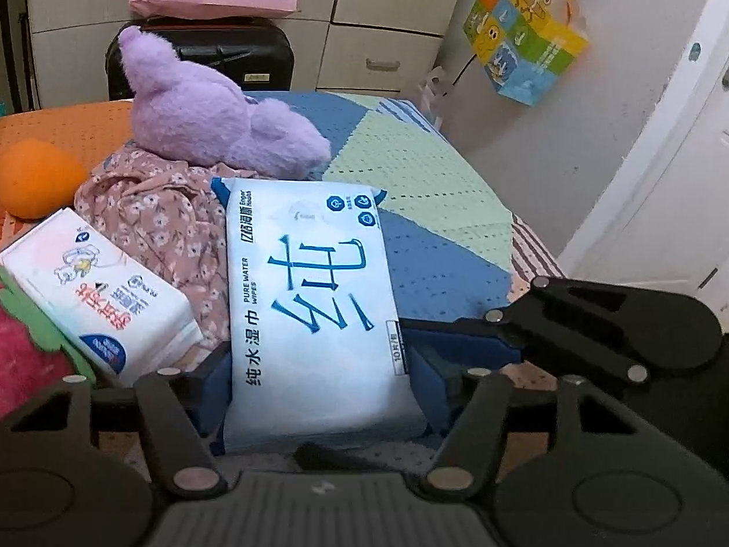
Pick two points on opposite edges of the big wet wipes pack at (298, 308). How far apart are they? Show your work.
Physical size ≈ 6.2 cm
Opposite edges: (230, 314), (395, 300)
Size in pixels = sqrt((395 - 230)^2 + (314 - 300)^2) = 166 px
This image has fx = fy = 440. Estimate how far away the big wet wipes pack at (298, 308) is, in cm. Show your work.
Depth = focal length * physical size / size in pixels = 440 * 6.2 / 166 = 16.4 cm
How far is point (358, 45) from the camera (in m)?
1.005
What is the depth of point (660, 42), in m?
0.482
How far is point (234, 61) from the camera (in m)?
0.708
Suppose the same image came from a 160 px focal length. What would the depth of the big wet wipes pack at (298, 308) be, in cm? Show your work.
Depth = focal length * physical size / size in pixels = 160 * 6.2 / 166 = 6.0 cm
